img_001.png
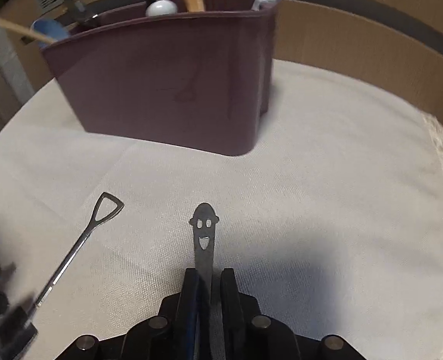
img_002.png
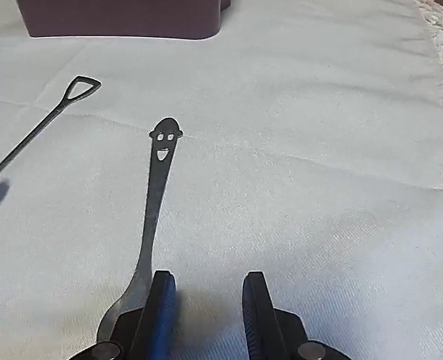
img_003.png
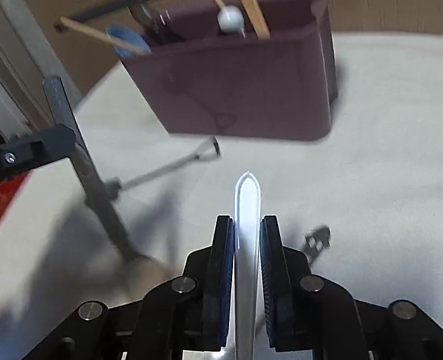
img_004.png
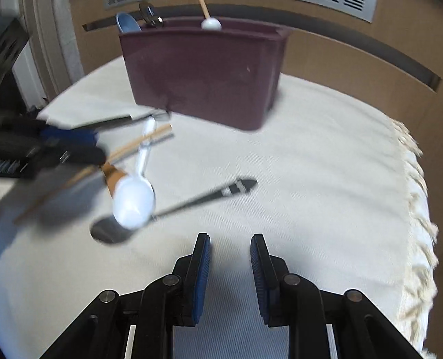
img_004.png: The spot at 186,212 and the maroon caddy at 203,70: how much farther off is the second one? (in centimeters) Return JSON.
{"result_cm": 2.5}

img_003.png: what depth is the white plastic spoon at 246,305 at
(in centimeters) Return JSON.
{"result_cm": 11.1}

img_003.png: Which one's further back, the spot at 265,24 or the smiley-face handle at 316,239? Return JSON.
{"result": "spot at 265,24"}

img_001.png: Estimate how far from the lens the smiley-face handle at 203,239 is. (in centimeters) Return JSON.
{"result_cm": 13.4}

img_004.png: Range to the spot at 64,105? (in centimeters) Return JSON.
{"result_cm": 27.6}

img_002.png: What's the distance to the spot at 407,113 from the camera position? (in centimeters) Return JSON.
{"result_cm": 20.2}

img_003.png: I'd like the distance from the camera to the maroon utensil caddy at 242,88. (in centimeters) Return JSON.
{"result_cm": 22.4}

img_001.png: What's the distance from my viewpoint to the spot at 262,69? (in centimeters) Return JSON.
{"result_cm": 14.2}

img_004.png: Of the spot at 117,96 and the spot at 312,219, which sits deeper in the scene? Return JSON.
{"result": "spot at 117,96"}

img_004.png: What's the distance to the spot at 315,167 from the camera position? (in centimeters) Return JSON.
{"result_cm": 18.3}

